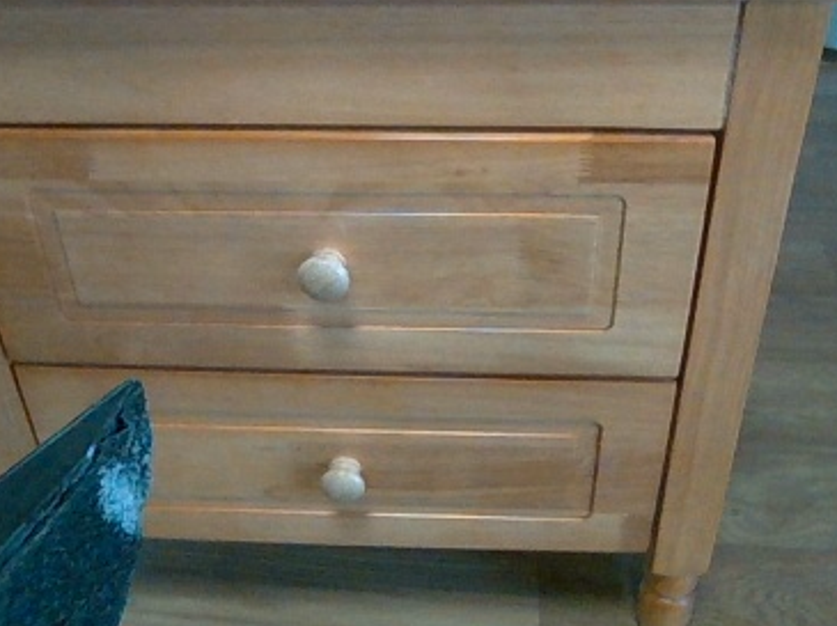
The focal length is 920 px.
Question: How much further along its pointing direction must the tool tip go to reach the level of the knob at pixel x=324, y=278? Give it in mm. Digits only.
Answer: 293

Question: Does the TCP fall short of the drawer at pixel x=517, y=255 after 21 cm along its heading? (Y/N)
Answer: Y

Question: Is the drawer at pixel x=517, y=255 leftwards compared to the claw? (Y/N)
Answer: N

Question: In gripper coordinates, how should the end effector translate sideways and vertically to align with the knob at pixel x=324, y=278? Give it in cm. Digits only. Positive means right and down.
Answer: [-6.1, 18.9]

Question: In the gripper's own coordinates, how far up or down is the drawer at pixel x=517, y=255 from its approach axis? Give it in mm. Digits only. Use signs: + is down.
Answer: 182

